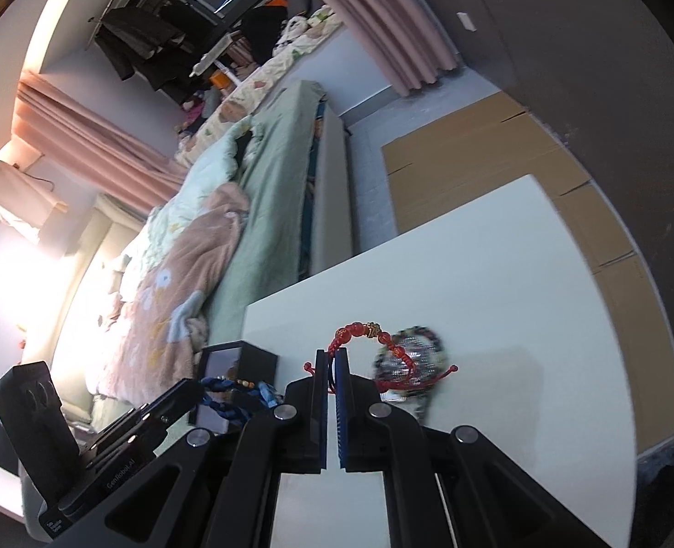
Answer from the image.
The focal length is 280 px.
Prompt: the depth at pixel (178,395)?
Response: about 6.4 inches

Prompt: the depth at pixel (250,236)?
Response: about 23.9 inches

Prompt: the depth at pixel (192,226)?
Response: about 25.5 inches

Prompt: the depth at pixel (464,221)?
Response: about 10.5 inches

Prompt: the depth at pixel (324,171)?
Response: about 37.8 inches

